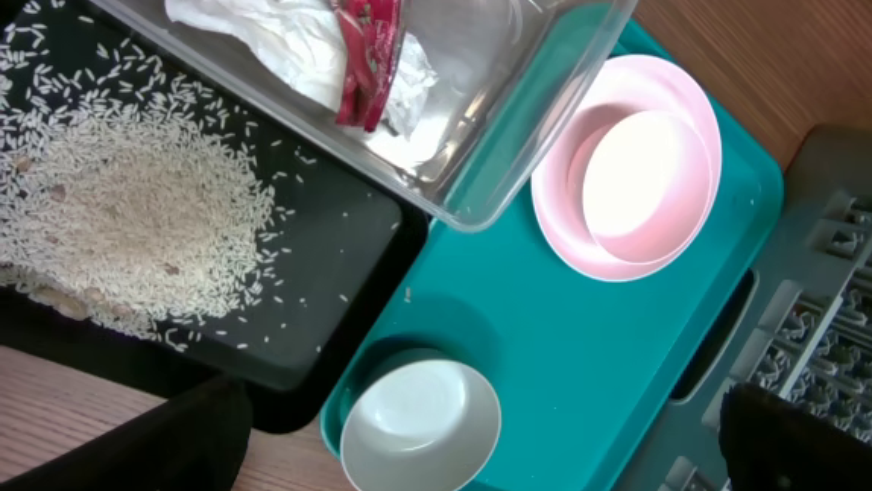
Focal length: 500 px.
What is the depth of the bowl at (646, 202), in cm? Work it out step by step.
Physical size: about 13.3 cm
Edges: (647, 111), (647, 263)
Size in the image = 263 - 111 = 152 px
Distance from the camera = focal length * physical size / size in the image = 500 * 13.3 / 152 = 43.8 cm
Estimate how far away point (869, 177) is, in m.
0.433
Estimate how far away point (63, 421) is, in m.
0.323
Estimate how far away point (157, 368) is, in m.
0.329
